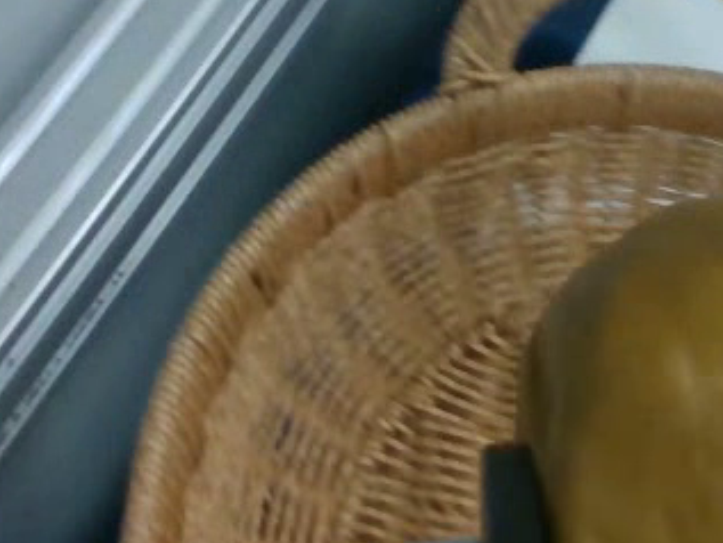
Work out whether pixel (685, 279) or the basket at (320, 384) is the more distant one.
The basket at (320, 384).
Report the point-to-point distance between pixel (363, 354) and the basket at (320, 384).
About 1.7 cm.
Is distance camera to pixel (26, 425) smaller than 40 cm? Yes or no?
No.
Give me the difference in range between pixel (115, 217) and pixel (272, 462), the first being farther.
About 16.6 cm.
What's the z-distance of pixel (58, 174) from the camera?
About 55.2 cm.
